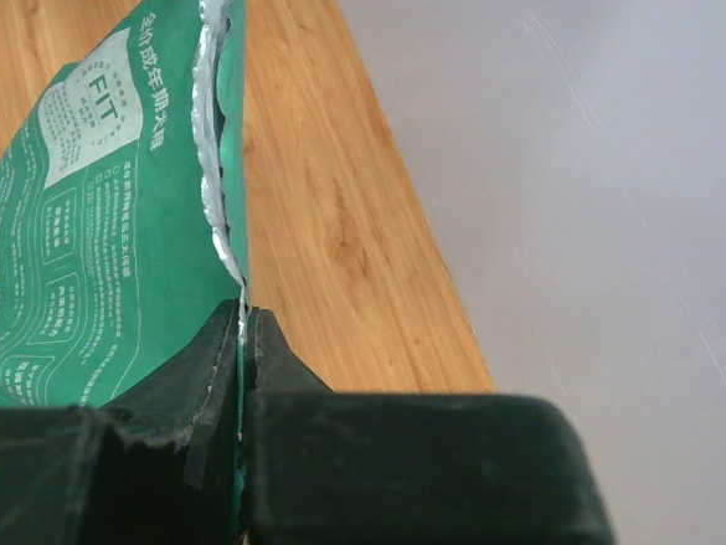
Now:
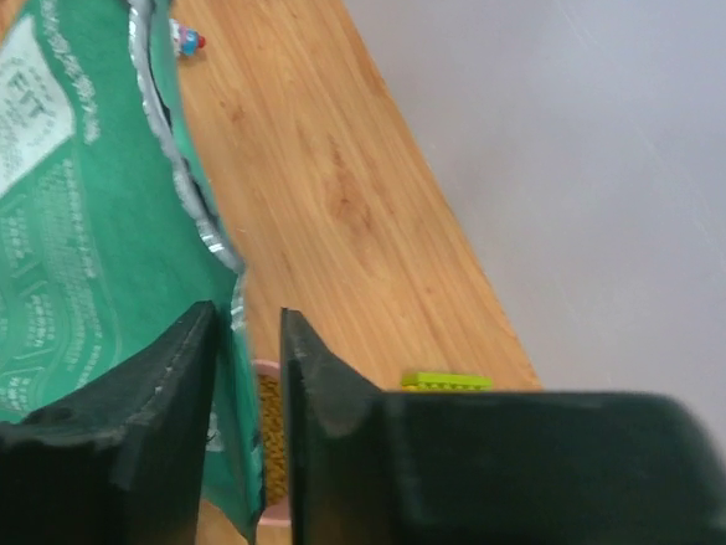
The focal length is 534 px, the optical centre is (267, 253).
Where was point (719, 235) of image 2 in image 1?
[703, 316]
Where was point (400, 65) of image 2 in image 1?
[408, 120]
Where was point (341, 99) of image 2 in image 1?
[349, 146]
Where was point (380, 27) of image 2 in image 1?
[393, 82]
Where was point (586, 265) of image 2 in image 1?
[573, 332]
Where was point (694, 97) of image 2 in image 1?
[688, 182]
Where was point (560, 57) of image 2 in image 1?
[563, 130]
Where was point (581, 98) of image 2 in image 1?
[581, 171]
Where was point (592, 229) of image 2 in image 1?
[582, 297]
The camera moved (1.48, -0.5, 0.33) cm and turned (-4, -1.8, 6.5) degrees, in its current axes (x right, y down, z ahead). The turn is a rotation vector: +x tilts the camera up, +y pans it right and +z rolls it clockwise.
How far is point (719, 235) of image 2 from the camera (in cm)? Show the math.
Match in image 1: (703, 316)
Lens distortion: small
Corrected for the turn = (703, 316) rotated by (4, 1.8, -6.5) degrees = (733, 228)
Disparity in x = 733 - 719 = 14 px
Pixels from centre = 733 - 267 = 466 px
Depth = (focal length · move right - pixels from centre · move ahead) / disparity = (534 · 1.48 - 466 · 0.33) / 14 = (790.32 - 153.78) / 14 = 636.54 / 14 = 45.5 cm
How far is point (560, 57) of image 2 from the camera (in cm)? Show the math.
Match in image 1: (563, 130)
Lens distortion: small
Corrected for the turn = (563, 130) rotated by (4, 1.8, -6.5) degrees = (573, 52)
Disparity in x = 573 - 560 = 13 px
Pixels from centre = 573 - 267 = 306 px
Depth = (focal length · move right - pixels from centre · move ahead) / disparity = (534 · 1.48 - 306 · 0.33) / 13 = (790.32 - 100.98) / 13 = 689.34 / 13 = 53.0 cm
